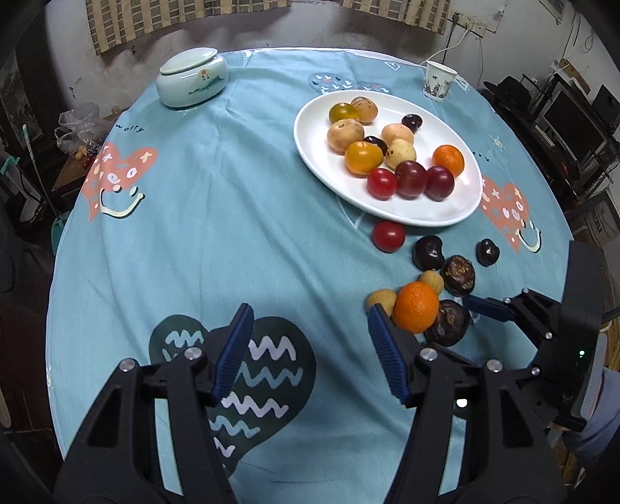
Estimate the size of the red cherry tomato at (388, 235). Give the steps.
Physical size ≈ 2.9 cm
Edges: (384, 251), (392, 221)
Size in the image = √((392 − 384)² + (251 − 221)²) = 31 px
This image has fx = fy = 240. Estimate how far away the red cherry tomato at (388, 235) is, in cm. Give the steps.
Distance from the camera = focal length × physical size ÷ size in the image = 240 × 2.9 ÷ 31 = 22.5 cm
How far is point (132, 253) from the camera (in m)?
0.198
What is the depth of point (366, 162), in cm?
23.6
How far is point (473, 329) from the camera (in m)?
0.196
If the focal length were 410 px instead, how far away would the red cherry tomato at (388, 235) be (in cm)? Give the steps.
Distance from the camera = focal length × physical size ÷ size in the image = 410 × 2.9 ÷ 31 = 38.4 cm
